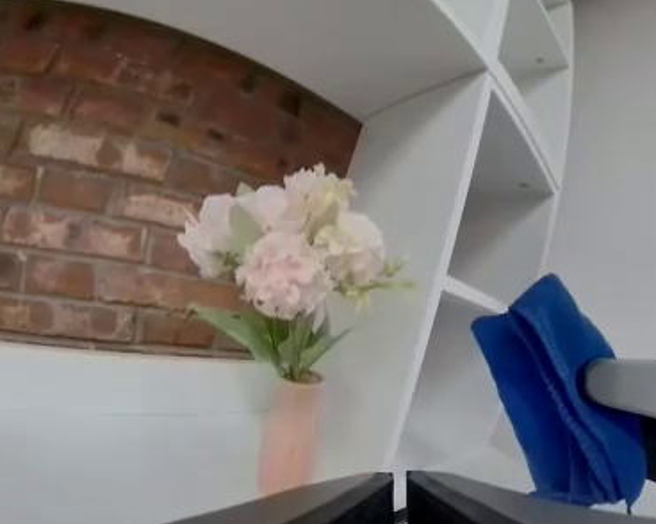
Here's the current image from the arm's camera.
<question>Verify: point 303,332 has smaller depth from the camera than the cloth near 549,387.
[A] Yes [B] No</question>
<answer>[B]</answer>
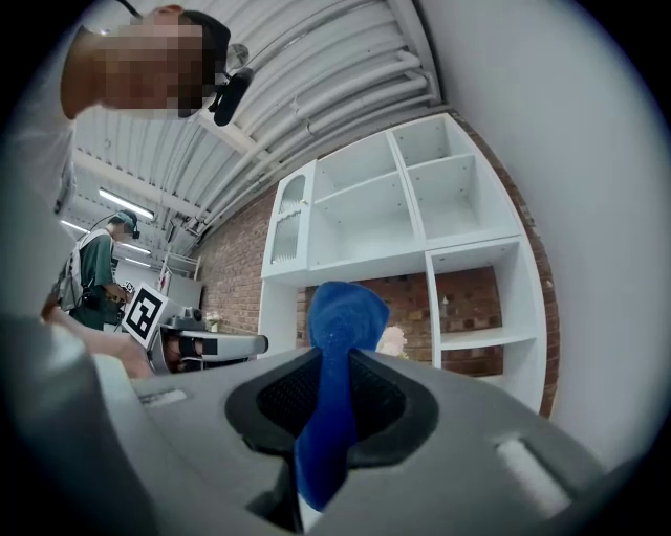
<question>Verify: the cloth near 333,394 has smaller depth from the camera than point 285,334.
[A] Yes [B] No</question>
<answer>[A]</answer>
